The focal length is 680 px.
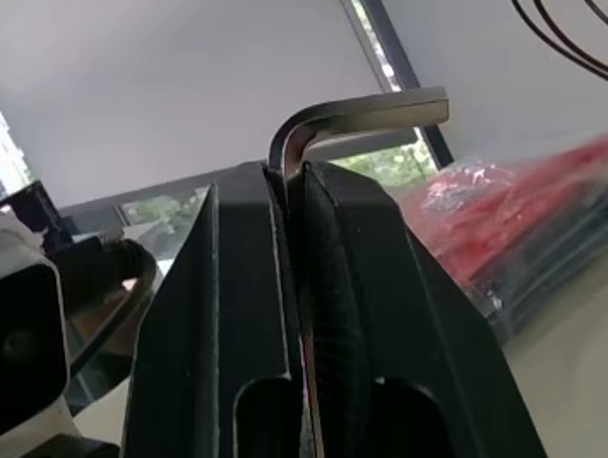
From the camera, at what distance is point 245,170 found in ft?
0.31

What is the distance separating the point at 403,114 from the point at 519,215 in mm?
444

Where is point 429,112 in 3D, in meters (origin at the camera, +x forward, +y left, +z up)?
(0.104, -0.018, 0.018)

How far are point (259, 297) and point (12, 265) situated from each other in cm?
10.4

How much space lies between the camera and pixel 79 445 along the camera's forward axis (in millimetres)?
173

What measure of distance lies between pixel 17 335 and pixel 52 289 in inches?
0.52

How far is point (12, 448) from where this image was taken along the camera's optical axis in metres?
0.17

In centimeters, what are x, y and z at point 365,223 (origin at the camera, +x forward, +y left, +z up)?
(7.7, -0.7, 0.1)

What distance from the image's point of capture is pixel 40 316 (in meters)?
0.16

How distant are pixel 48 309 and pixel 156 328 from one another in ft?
0.35

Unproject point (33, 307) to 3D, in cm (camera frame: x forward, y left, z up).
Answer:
(15.7, 6.4, -1.9)

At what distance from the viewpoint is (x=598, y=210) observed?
21.32 inches

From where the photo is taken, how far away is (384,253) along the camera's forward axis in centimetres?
7.4

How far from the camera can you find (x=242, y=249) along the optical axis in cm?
7.2

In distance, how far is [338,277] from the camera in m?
0.07

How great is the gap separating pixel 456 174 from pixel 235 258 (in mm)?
557

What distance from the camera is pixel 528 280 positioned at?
49.9 centimetres
